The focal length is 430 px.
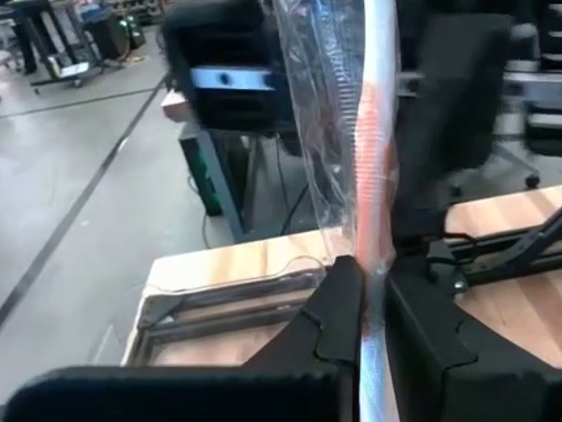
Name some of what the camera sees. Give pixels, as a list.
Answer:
- wrapped toothbrush (368, 130)

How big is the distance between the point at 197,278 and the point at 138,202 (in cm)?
217.8

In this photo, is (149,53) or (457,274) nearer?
(457,274)

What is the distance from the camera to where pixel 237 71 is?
0.190 metres

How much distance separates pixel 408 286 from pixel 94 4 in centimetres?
583.1

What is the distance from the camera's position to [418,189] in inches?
5.22

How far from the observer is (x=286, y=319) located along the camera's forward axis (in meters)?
0.568

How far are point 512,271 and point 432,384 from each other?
551mm

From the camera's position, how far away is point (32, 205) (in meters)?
2.984

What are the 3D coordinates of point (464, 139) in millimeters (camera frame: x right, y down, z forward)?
(70, -27, 155)

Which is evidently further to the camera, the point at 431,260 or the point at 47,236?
the point at 47,236

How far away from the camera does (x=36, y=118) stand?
4449 millimetres

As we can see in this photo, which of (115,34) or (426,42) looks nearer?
(426,42)

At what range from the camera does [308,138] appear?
13.3cm

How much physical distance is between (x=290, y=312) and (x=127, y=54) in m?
5.545

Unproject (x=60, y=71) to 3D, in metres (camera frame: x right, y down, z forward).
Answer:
(-2.416, -1.548, 5.017)

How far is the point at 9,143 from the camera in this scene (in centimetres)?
403.4

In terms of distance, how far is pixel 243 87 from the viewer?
0.641 ft
